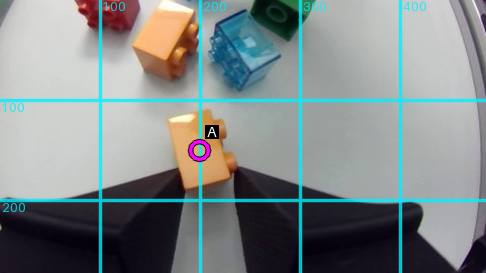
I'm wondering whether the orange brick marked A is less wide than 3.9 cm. Yes
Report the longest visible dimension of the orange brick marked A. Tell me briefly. Looks like 2.9 cm.
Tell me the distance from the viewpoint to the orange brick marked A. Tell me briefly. Looks like 9.8 cm.
